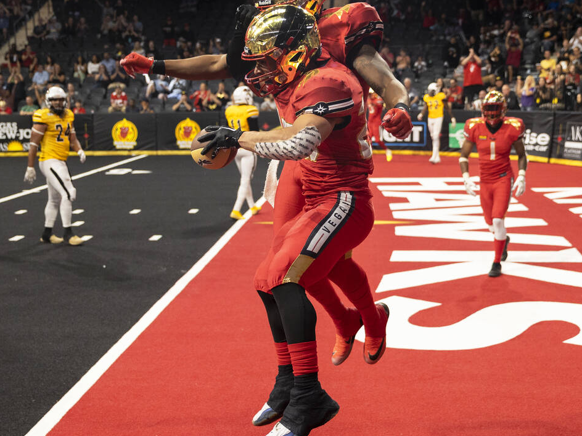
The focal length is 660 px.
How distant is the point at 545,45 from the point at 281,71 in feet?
68.2

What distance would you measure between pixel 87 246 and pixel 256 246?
2.47 m

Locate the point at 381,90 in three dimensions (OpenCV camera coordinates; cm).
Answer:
(52, -73, 374)

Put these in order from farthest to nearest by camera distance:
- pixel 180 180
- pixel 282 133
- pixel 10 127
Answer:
1. pixel 10 127
2. pixel 180 180
3. pixel 282 133

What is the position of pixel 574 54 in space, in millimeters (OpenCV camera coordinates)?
(8264, -4778, 19187)

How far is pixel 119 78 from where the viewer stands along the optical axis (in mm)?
25947

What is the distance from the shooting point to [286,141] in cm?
323

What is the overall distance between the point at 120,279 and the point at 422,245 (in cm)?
419

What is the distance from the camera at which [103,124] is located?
22517 mm

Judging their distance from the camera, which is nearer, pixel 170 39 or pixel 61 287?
pixel 61 287

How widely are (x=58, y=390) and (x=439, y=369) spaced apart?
9.44ft

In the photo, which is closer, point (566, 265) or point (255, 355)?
point (255, 355)

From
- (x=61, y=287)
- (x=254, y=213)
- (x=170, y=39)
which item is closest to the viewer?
(x=61, y=287)

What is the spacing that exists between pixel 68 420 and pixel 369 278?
4.17m

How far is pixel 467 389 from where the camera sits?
15.6 feet

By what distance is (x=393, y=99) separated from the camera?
3616 millimetres

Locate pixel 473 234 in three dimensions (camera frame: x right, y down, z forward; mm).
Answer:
(2737, 254, 9915)

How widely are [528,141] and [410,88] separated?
14.3ft

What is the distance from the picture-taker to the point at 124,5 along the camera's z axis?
31190 mm

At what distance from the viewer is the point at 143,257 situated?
29.1ft

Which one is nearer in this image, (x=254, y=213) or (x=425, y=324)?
(x=425, y=324)

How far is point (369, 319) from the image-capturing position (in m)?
4.28

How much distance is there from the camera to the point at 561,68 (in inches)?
767
